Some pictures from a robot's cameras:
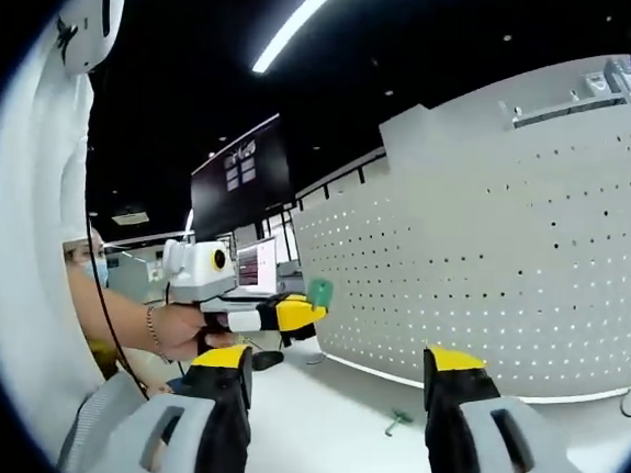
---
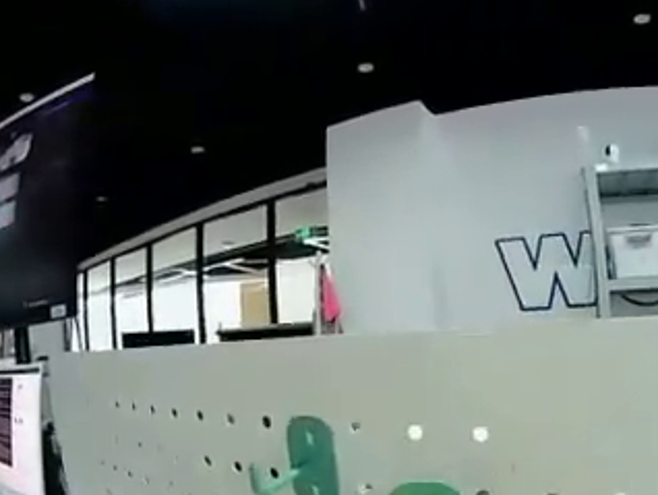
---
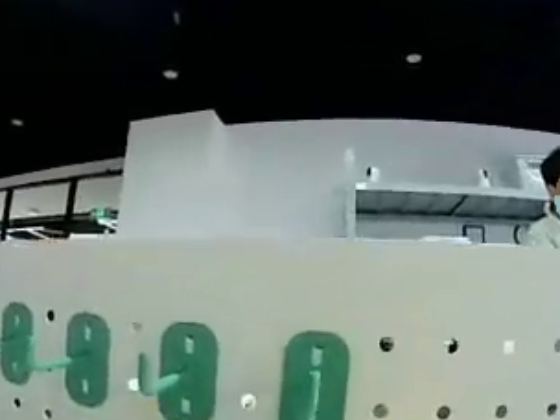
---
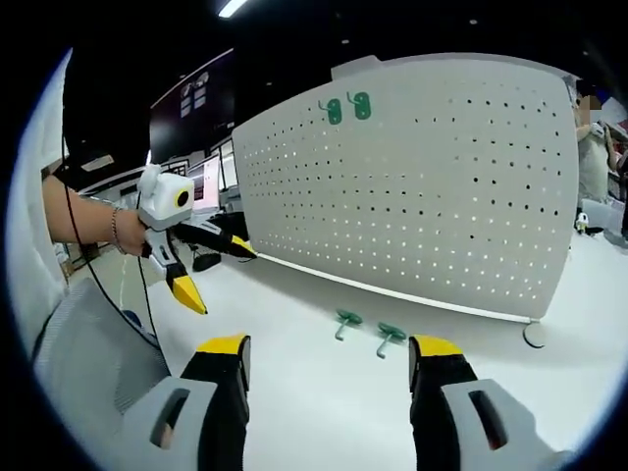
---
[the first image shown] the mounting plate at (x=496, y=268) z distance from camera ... 219 mm
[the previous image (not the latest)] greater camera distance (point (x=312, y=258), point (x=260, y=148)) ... Point (x=260, y=148)
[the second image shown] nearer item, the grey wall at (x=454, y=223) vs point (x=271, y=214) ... The grey wall at (x=454, y=223)
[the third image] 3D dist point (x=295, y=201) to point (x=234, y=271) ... 2623 mm
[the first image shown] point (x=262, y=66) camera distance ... 1539 mm
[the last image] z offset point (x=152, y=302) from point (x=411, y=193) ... 101 mm
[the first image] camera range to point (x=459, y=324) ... 264 mm
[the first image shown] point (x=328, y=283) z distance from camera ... 233 mm
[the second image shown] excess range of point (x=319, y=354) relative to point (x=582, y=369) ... 58 mm
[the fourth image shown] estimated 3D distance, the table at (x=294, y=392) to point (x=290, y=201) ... 350 mm
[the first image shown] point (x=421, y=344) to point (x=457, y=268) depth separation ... 52 mm
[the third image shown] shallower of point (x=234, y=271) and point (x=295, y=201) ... Point (x=234, y=271)
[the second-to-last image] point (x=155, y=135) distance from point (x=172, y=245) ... 3041 mm
